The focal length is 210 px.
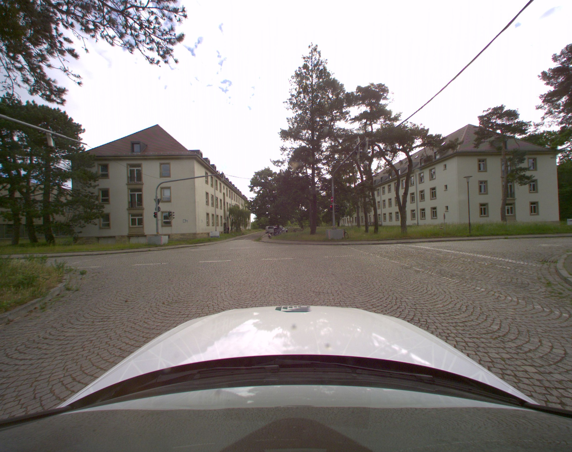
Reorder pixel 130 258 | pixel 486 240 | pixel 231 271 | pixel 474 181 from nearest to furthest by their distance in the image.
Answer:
pixel 231 271, pixel 130 258, pixel 486 240, pixel 474 181

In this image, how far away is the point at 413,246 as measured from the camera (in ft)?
44.8

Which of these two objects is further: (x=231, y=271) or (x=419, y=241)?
(x=419, y=241)

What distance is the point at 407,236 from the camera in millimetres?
19340

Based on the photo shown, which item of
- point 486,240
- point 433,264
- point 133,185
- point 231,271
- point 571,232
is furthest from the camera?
point 133,185

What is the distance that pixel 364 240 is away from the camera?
1894 cm

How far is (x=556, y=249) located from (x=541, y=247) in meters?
1.02

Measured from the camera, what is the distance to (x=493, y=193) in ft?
110

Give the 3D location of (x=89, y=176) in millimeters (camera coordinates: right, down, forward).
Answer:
(-23615, -5566, 25215)

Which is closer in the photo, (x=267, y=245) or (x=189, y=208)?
(x=267, y=245)

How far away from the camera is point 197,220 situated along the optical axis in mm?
31271

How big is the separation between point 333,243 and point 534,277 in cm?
1248

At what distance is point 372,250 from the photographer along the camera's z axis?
12100mm

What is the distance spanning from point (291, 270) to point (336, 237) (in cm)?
1335

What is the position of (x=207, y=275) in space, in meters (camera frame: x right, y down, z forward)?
(-2.71, 1.63, 6.99)

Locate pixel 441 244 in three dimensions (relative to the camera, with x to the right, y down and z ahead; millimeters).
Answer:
(9986, 1315, 14104)

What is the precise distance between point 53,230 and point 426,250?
1337 inches

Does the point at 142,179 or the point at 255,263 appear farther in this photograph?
the point at 142,179

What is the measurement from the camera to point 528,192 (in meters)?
33.9

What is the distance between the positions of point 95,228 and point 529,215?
65.1 metres

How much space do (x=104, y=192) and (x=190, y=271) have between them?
36133 millimetres

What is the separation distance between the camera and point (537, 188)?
34.1 m

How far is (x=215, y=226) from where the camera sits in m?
40.2
